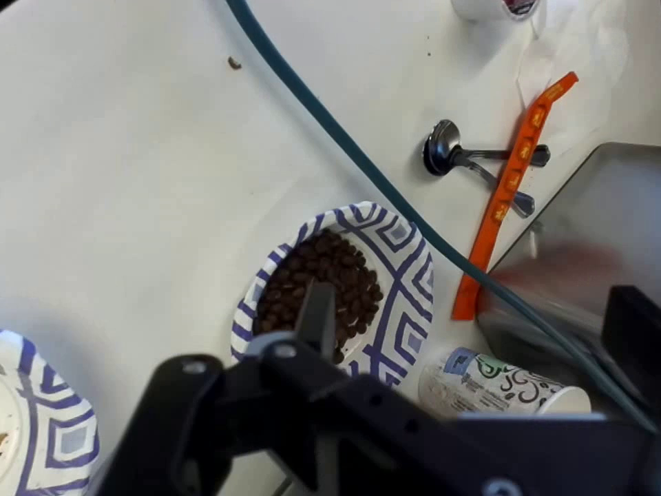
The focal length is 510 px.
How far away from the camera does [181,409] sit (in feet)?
0.316

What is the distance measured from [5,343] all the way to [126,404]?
9.0 centimetres

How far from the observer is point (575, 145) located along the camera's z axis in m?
0.456

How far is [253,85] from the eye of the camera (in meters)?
0.281

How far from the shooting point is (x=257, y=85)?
0.281 metres

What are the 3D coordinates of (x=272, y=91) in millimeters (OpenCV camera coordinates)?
(-32, -88, 287)

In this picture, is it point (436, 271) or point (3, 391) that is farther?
point (436, 271)

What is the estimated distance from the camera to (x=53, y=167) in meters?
0.243

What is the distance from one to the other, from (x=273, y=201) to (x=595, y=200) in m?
0.293

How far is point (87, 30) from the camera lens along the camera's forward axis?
0.773 ft

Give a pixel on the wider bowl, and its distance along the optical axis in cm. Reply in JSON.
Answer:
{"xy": [69, 417], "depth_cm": 23.9}

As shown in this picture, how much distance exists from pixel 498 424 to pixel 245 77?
0.236 meters

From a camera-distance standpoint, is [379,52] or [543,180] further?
[543,180]

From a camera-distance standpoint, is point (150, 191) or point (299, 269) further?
point (299, 269)

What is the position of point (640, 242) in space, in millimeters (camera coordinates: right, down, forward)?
(241, -5, 374)

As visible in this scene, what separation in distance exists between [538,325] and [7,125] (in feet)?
1.065

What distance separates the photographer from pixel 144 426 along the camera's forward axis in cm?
9.3

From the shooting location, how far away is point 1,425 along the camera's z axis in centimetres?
25.8
